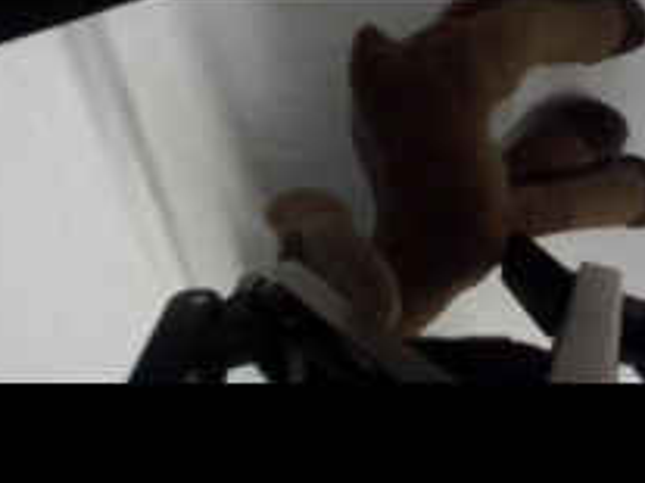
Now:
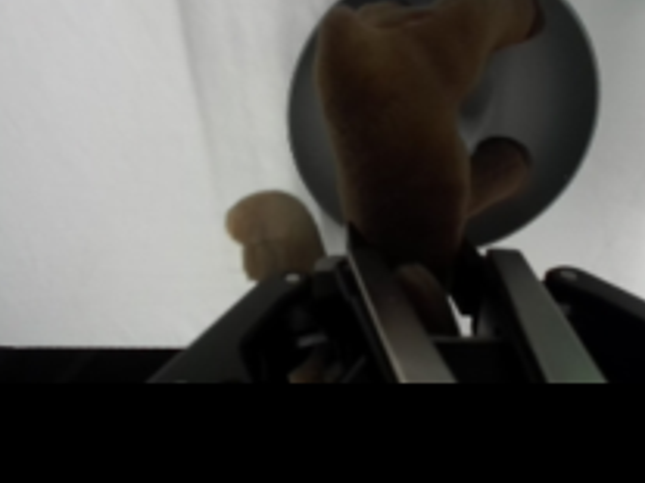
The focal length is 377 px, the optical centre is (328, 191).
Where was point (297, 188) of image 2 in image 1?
out of view
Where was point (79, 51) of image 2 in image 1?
out of view
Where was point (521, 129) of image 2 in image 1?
out of view
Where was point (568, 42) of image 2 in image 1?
out of view
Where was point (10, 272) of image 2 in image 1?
out of view
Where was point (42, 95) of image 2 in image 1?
out of view
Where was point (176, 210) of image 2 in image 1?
out of view
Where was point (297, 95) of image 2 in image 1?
out of view
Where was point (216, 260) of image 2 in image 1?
out of view
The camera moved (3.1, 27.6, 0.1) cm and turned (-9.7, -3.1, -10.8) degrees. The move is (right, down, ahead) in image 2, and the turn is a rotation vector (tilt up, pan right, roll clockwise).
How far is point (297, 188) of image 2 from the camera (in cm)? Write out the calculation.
In image 1: out of view, so can't triangulate
Depth ≈ 30.8 cm
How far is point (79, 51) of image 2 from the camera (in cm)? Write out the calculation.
In image 1: out of view, so can't triangulate
Depth ≈ 28.8 cm
